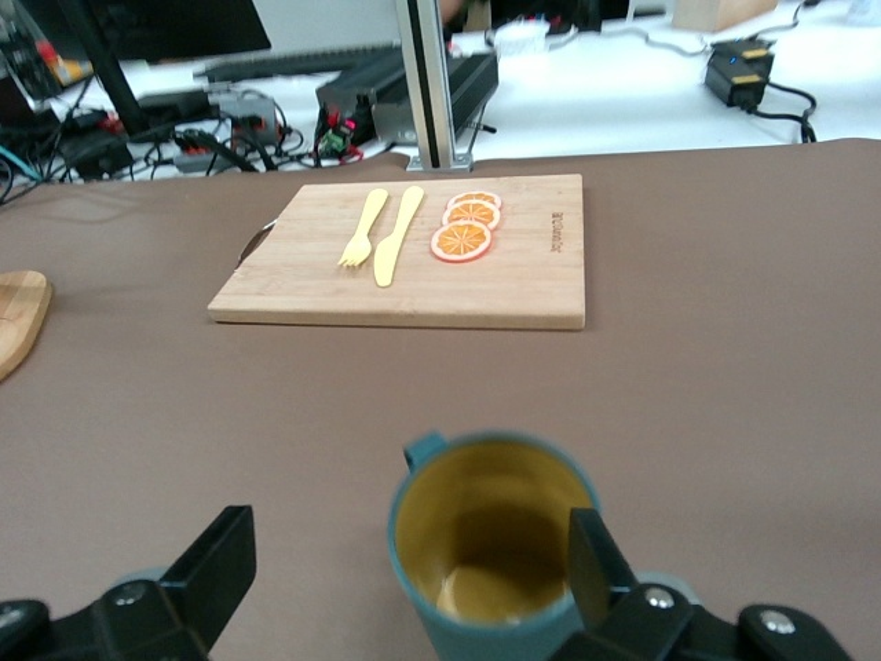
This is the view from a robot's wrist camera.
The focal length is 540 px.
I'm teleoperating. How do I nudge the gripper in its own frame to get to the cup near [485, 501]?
30 millimetres right, 27 millimetres down, 94 millimetres forward
